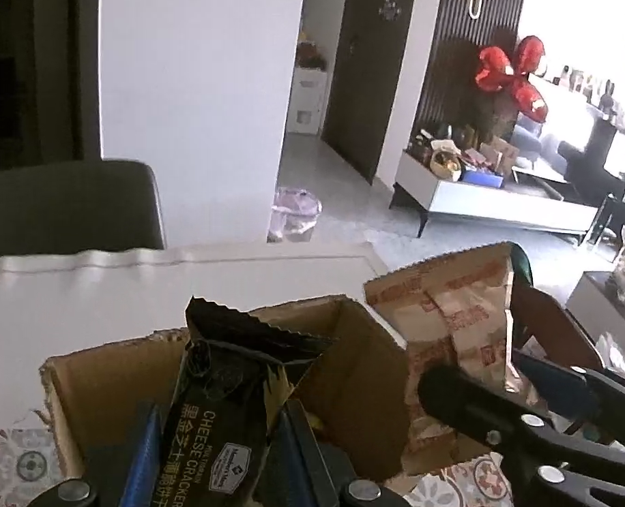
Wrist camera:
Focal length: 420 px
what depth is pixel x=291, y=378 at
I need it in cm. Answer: Roughly 11.5 cm from the viewpoint.
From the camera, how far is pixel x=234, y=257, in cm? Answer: Close to 59.8 cm.
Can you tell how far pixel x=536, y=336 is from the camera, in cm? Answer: Roughly 58.8 cm from the viewpoint.
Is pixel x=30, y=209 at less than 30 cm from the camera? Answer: No.
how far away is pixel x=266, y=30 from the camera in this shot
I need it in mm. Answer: 1148 mm from the camera.
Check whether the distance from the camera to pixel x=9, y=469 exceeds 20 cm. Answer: Yes.
